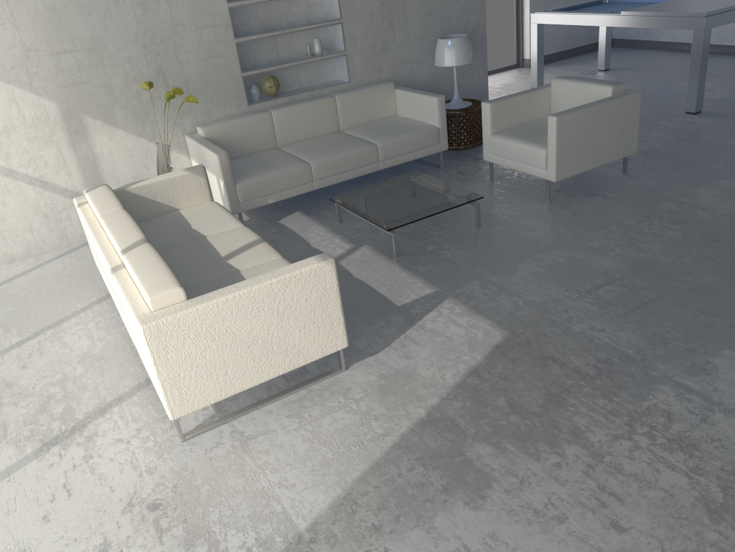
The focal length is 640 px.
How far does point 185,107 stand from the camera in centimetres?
484

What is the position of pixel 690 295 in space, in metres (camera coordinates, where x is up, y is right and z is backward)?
(-0.10, 1.58, -3.11)

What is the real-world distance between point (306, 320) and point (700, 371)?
163 centimetres

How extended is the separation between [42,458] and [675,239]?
3403mm

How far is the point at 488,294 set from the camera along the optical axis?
11.0 feet

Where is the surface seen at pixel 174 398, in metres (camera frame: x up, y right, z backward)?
(-0.47, -0.75, -2.46)

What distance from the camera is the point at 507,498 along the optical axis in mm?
2146

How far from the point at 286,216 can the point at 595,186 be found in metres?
2.24

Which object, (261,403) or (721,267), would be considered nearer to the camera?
(261,403)

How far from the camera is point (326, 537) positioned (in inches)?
82.4

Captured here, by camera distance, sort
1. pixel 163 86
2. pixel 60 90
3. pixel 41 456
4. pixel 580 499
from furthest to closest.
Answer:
1. pixel 163 86
2. pixel 60 90
3. pixel 41 456
4. pixel 580 499

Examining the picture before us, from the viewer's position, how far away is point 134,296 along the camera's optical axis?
2.51 metres

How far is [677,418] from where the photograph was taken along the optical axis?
2.38 metres

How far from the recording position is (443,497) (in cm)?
219

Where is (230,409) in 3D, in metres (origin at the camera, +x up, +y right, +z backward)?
(-0.58, -0.59, -2.76)

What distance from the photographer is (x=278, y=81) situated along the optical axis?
5214 millimetres

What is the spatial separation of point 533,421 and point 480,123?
3740 mm

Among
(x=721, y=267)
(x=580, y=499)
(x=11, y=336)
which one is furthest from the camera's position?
(x=11, y=336)

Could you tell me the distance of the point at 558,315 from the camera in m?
3.09

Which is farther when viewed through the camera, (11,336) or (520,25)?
(520,25)

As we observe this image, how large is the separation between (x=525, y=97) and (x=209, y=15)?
7.90 feet

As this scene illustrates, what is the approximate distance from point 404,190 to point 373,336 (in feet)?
4.97

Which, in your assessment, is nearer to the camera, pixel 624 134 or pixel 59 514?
pixel 59 514
